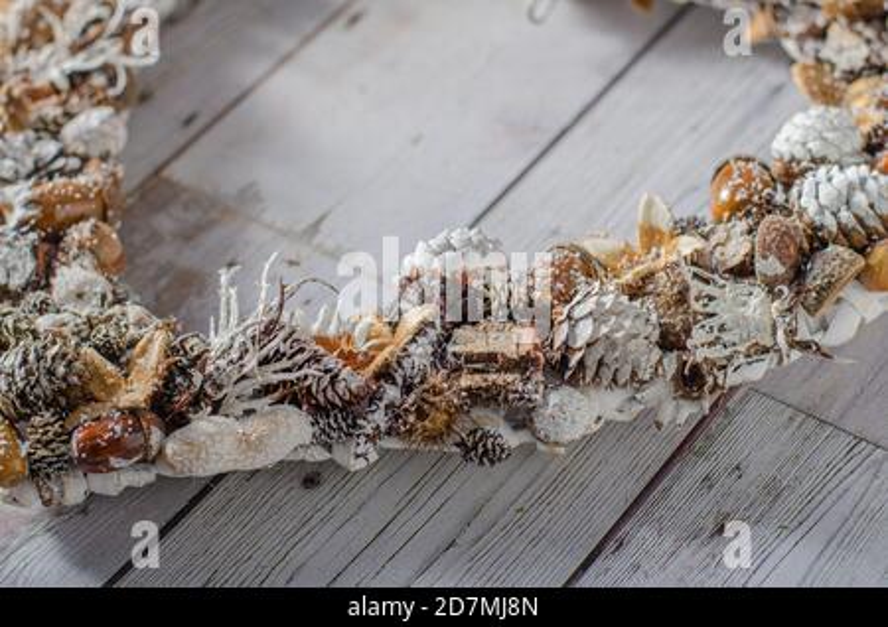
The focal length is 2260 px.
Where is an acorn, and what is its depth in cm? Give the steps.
Position in the image: (117, 440)
Edges: (72, 454), (164, 428)
Size in the image = √((164 − 72)² + (454 − 428)²) = 96 px
Real size ≈ 2.6 cm
Distance = focal length × real size / size in the image = 2260 × 2.6 / 96 = 61.2 cm
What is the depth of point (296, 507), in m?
0.636
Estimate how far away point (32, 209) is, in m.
0.669
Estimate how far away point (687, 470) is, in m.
0.643
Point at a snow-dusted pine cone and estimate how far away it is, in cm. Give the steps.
Position in the image: (604, 340)
Edges: (553, 324), (662, 355)
Size in the image = √((662 − 553)² + (355 − 324)²) = 113 px
Real size ≈ 3.1 cm
Distance = focal length × real size / size in the image = 2260 × 3.1 / 113 = 62.0 cm
